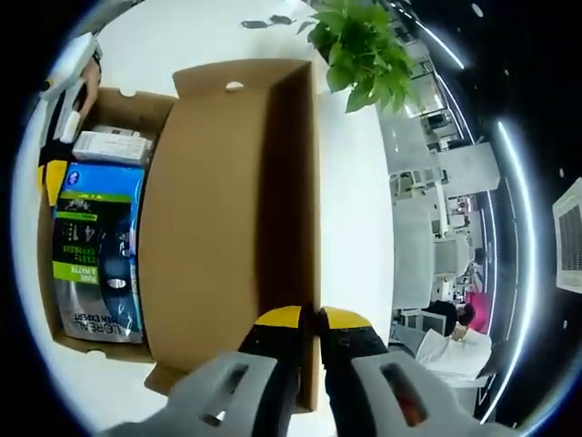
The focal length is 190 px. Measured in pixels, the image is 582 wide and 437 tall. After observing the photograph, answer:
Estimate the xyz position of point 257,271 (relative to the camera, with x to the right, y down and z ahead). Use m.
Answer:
(-0.036, 0.037, 0.141)

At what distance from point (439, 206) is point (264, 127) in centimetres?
290.3

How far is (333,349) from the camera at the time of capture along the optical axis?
0.070m

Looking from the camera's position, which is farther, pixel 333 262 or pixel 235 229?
pixel 333 262

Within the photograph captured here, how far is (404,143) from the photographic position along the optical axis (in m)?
1.333

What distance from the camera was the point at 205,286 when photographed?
132 millimetres

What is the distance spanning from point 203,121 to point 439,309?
249.9 cm

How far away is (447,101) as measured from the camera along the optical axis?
3.112 m

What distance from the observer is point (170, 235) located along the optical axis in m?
0.135

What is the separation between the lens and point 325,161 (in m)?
0.473

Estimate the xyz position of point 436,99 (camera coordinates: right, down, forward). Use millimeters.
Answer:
(3379, -3167, 3294)

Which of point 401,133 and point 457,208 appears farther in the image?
point 457,208

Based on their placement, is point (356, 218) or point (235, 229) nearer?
point (235, 229)

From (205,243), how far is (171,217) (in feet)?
0.141

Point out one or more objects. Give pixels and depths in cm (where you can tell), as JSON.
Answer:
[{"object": "leafy green potted plant", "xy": [360, 49]}, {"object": "open cardboard shoe box", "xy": [227, 208], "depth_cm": 14.5}, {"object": "glossy blue-green packet", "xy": [90, 246]}, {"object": "small white carton", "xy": [111, 145]}]

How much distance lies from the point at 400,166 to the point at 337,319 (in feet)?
5.048

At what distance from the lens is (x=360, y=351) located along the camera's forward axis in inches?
2.48

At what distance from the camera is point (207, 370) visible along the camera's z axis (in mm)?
44
